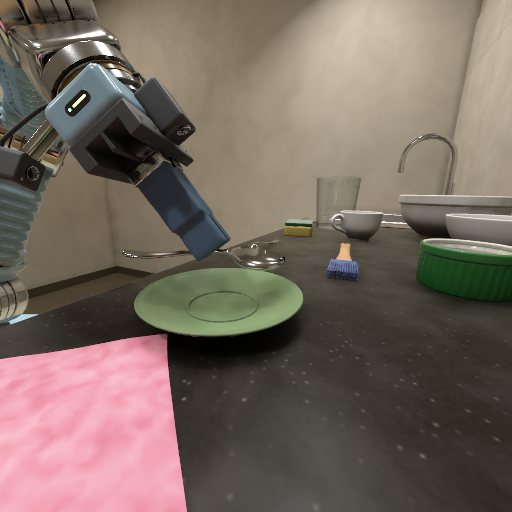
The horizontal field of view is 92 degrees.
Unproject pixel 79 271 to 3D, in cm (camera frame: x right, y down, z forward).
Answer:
(-173.5, 15.2, 242.5)

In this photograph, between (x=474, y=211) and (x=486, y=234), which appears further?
(x=474, y=211)

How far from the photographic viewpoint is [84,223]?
2.413 m

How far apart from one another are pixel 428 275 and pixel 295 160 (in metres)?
1.616

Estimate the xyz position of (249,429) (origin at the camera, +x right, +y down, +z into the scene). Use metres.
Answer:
(-0.003, 0.072, 0.103)

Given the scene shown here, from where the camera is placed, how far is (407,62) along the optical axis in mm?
1364

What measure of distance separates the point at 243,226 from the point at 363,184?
0.924 metres

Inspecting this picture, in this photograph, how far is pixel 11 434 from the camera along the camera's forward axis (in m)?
0.098

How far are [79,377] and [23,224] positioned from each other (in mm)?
480

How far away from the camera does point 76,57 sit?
0.161 metres

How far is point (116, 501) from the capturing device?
7.7cm

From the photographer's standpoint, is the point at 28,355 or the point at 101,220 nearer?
the point at 28,355

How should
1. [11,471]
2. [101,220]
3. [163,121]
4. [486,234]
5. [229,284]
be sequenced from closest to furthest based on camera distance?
[11,471] → [163,121] → [229,284] → [486,234] → [101,220]

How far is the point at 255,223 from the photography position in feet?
6.419

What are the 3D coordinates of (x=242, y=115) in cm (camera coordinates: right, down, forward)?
(-9.9, -103.4, 181.6)

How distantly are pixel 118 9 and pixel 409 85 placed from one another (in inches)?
94.36

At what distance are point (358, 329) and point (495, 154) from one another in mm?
1070

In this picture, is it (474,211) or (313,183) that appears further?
(313,183)

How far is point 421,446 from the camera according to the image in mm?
97

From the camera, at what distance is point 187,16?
1.831 meters

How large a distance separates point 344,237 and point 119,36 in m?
2.765

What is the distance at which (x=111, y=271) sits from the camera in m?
2.723

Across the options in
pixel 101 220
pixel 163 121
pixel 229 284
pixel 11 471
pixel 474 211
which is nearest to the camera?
pixel 11 471
